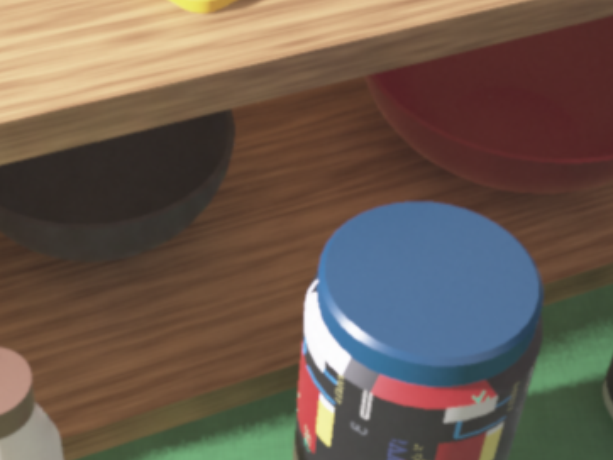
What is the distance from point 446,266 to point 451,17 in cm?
9.6

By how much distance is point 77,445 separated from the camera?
53.2 centimetres

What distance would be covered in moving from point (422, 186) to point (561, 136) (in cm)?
9.0

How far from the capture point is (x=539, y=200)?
65.1cm

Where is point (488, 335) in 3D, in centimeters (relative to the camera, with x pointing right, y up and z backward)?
(6.0, -3.5, -40.5)

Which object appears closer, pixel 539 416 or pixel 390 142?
pixel 539 416

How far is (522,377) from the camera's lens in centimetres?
41.9

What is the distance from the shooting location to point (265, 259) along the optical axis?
608 mm

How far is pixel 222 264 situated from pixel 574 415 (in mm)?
183

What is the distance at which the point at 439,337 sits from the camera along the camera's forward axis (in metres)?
0.40

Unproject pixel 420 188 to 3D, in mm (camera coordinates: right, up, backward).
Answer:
(61, 22, -652)

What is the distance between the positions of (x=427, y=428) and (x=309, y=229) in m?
0.22

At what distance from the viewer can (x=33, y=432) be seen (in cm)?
41.5

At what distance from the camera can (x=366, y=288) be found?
1.369 ft

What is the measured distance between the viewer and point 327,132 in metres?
0.68

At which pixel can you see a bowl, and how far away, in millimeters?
(551, 104), 704 millimeters
